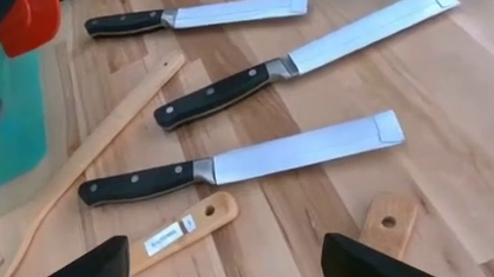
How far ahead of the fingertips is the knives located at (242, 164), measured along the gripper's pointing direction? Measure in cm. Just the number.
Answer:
16
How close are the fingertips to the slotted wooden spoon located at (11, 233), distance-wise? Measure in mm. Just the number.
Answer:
276
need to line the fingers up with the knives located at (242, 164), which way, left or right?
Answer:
right
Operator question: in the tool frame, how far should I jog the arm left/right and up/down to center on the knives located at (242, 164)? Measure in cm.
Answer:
right: 2, down: 3
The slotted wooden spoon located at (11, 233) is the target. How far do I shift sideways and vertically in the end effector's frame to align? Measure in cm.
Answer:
left: 17, down: 10
